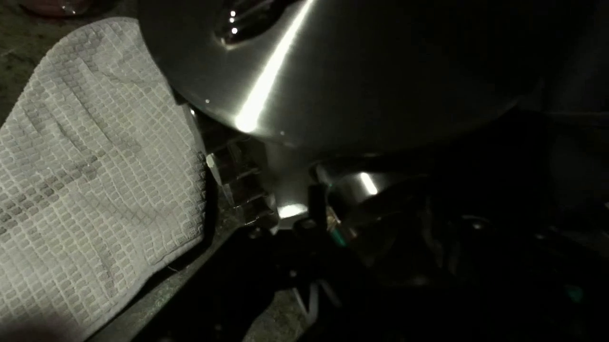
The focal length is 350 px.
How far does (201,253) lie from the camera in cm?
43.5

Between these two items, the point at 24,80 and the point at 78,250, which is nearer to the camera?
the point at 78,250

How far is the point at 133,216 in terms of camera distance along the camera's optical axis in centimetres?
44.4

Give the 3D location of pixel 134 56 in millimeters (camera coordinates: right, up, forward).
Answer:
(-275, 186, 560)

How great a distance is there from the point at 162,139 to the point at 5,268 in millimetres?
241

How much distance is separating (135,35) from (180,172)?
0.929 ft

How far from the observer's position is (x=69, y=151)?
480 millimetres

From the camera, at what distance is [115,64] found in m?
0.553

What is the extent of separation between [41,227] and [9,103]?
0.747ft

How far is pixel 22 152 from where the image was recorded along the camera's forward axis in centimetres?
47.1

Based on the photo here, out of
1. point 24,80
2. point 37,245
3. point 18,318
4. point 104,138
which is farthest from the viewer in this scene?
point 24,80

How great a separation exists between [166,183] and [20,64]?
0.357m

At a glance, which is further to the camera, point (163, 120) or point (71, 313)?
point (163, 120)

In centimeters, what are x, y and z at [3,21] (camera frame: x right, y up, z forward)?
(-52.2, 26.0, 60.2)

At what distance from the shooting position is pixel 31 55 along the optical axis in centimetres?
57.4

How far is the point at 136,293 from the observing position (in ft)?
1.326

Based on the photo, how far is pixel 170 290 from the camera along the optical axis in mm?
419

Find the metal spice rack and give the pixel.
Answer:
(362, 80)
